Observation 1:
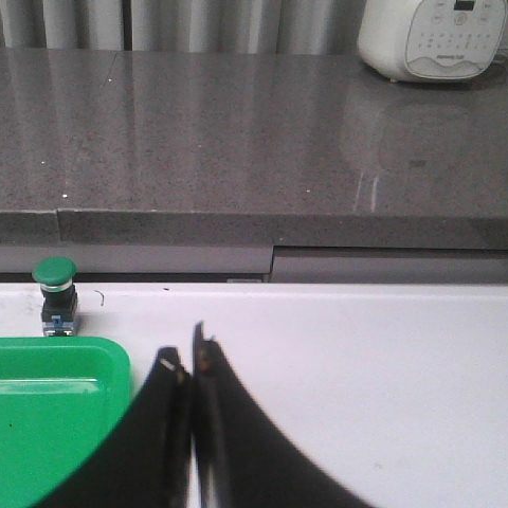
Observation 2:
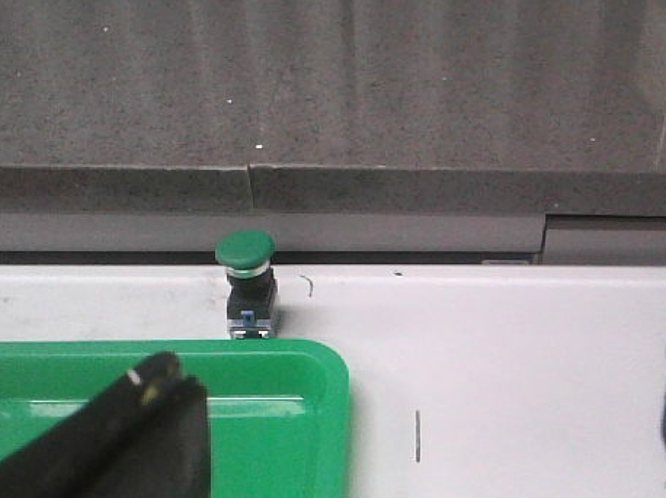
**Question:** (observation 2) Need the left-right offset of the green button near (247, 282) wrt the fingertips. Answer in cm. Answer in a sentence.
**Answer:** The side-to-side move that centers the gripper on the green button near (247, 282) is 11.6 cm left.

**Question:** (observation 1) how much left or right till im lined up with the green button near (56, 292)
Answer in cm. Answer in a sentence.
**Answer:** Lining my fingers up with the green button near (56, 292) takes a sideways move of 11.8 cm left.

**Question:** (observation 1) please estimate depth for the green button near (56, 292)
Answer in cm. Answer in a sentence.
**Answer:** From where the picture was taken, the green button near (56, 292) is about 47.1 cm away.

